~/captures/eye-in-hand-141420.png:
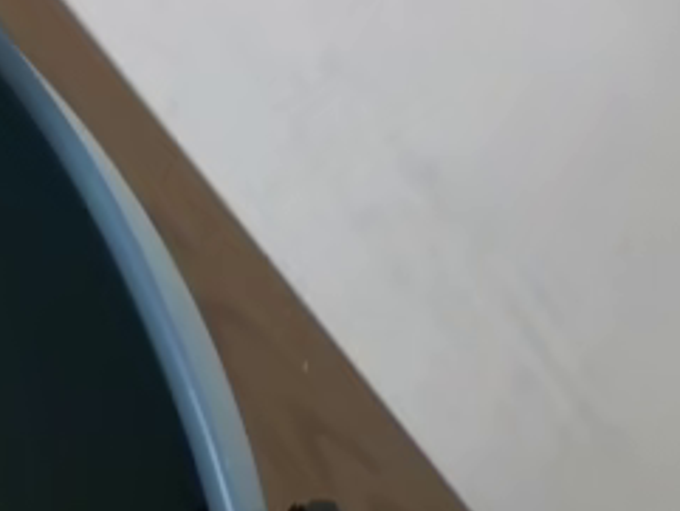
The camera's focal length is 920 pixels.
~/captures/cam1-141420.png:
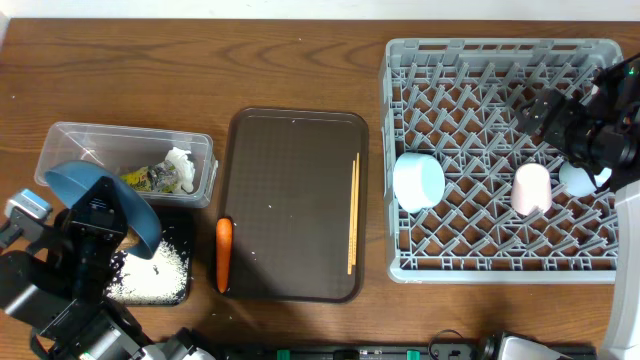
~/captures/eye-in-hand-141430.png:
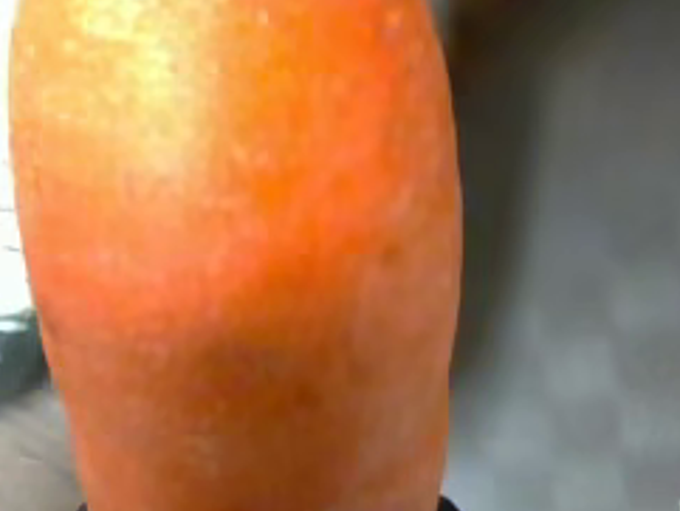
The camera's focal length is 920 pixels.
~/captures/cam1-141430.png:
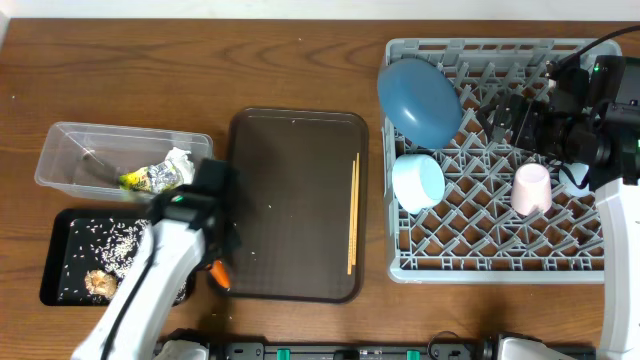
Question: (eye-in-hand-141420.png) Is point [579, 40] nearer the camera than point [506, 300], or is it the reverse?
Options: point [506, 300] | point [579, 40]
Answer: point [579, 40]

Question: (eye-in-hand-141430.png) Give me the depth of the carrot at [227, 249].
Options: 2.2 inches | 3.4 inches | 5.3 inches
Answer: 2.2 inches

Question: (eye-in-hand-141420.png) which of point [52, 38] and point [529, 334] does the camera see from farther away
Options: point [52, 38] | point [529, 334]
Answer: point [529, 334]

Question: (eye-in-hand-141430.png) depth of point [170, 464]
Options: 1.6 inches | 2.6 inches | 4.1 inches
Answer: 2.6 inches

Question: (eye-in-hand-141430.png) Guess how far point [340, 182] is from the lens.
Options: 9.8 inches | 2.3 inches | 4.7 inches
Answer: 2.3 inches

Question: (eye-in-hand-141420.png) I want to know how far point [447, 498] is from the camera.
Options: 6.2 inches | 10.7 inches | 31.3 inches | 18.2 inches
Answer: 31.3 inches

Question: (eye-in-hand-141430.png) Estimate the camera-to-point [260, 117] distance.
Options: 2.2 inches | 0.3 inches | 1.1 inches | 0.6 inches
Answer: 2.2 inches

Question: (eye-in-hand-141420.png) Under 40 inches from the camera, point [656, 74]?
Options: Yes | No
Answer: Yes

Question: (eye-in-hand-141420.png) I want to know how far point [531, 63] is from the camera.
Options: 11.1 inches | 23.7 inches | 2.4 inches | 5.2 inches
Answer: 23.7 inches

